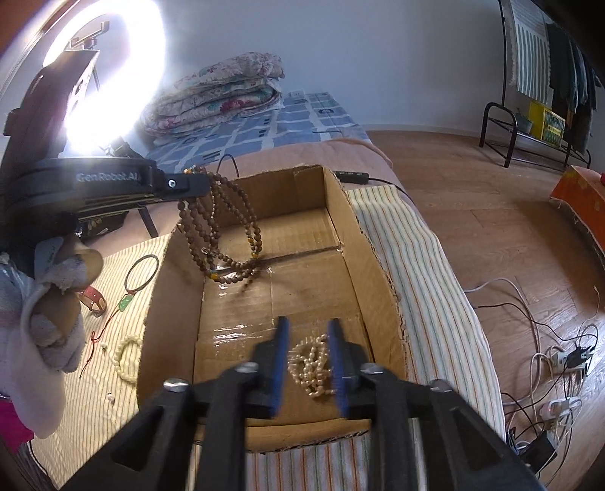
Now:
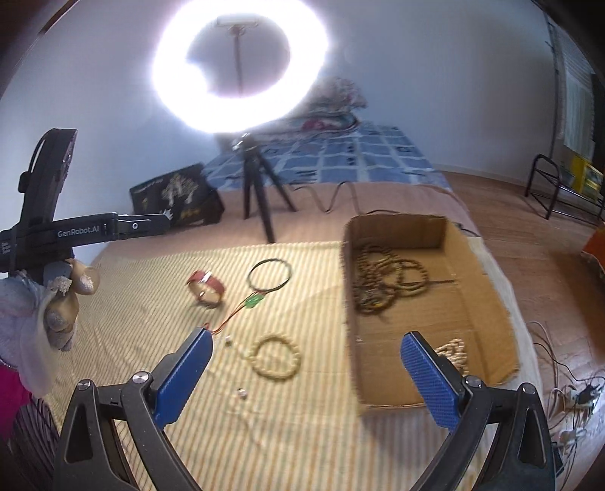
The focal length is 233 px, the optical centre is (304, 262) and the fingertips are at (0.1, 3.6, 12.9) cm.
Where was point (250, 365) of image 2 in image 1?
[116, 370]
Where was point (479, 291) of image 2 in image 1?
[361, 257]
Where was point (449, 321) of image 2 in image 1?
[326, 304]
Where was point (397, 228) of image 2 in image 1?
[263, 191]
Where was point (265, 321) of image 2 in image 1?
[128, 324]
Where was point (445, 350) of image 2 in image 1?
[304, 352]
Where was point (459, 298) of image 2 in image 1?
[344, 270]
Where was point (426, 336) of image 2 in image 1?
[291, 328]
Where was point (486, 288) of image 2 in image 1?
[366, 252]
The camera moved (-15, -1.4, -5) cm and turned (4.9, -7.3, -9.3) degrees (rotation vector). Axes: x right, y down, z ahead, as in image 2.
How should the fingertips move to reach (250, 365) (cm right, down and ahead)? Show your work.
Same point in image 1: (116, 370)
Lens distortion: too large to triangulate
Depth ~ 24.9 cm
Right of the camera ~ -6.3 cm
Down from the camera ~ 12.1 cm
Offset = (right, down, depth) - fingertips = (-6.3, 12.1, 24.9) - (0.1, 3.6, 12.9) = (-6.4, 8.5, 12.0) cm
Between the fingers? no
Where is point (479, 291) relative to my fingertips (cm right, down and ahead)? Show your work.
Same point in image 1: (361, 257)
Lens distortion: too large to triangulate
Depth ~ 22.8 cm
Right of the camera ~ 21.8 cm
Down from the camera ~ 3.5 cm
Offset = (right, down, depth) - fingertips = (21.8, 3.5, 22.8) - (0.1, 3.6, 12.9) = (21.7, -0.1, 9.9) cm
Between the fingers? no
